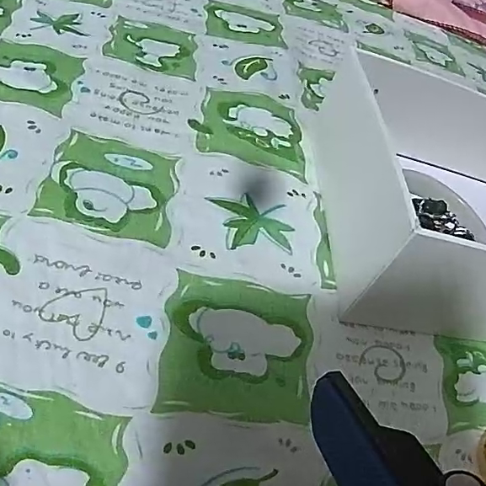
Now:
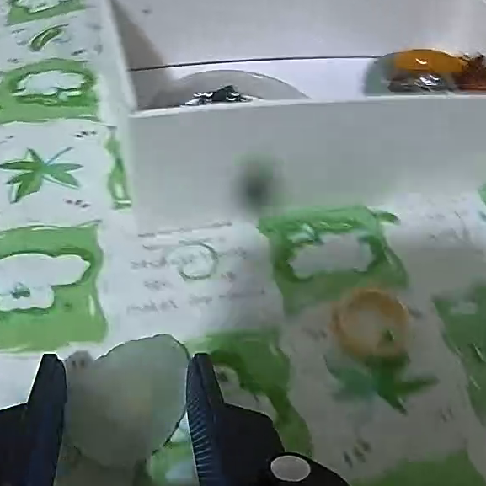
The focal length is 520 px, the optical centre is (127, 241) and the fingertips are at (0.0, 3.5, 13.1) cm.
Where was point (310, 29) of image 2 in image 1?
out of view
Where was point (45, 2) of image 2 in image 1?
[244, 23]
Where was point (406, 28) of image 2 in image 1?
out of view
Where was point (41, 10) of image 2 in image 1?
[241, 31]
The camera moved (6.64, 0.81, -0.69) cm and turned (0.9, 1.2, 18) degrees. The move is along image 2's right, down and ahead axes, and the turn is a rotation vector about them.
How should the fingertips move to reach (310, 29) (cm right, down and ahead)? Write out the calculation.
In image 1: out of view, so can't triangulate
Depth by eye ≈ 21.1 cm
Right of the camera ≈ 8.3 cm
Down from the camera ≈ -9.6 cm
From the fingertips = (right, down, depth) - fingertips = (8.3, -9.6, 21.1) - (0.0, 3.5, 13.1) = (8.3, -13.1, 8.0) cm
Between the fingers? no
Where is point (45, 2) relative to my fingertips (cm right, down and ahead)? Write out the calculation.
In image 1: (244, 23)
Lens distortion: too large to triangulate
Depth by eye ≈ 27.2 cm
Right of the camera ≈ -4.7 cm
Down from the camera ≈ -13.7 cm
From the fingertips = (right, down, depth) - fingertips = (-4.7, -13.7, 27.2) - (0.0, 3.5, 13.1) = (-4.7, -17.2, 14.1) cm
Between the fingers? no
